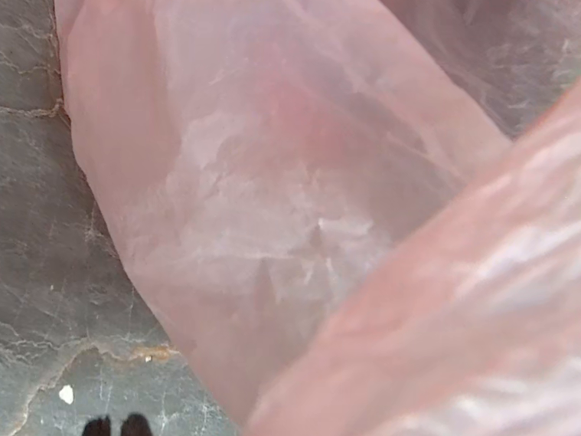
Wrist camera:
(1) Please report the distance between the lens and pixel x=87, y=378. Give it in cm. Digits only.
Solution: 20.0
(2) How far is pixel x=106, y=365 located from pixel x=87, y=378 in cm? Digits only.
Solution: 0.9
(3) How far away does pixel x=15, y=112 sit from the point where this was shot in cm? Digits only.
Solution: 18.8
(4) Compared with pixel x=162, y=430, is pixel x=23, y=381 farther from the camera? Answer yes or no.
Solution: No
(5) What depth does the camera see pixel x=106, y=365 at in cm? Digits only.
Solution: 20.7
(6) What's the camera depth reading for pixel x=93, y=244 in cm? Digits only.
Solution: 20.8
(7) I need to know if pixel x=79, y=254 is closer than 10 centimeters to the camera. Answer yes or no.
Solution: No
